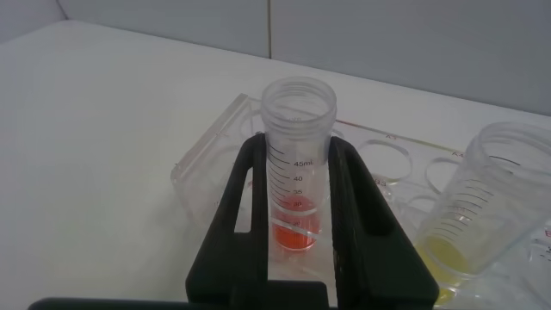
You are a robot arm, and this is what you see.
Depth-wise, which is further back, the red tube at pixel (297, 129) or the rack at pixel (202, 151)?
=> rack
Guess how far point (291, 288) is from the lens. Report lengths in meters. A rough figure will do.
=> 0.07
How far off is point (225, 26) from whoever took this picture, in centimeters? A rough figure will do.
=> 36
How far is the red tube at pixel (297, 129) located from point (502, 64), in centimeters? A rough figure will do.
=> 28
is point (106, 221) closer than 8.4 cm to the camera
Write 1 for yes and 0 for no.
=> 0
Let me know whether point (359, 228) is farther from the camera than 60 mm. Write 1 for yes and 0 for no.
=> 1
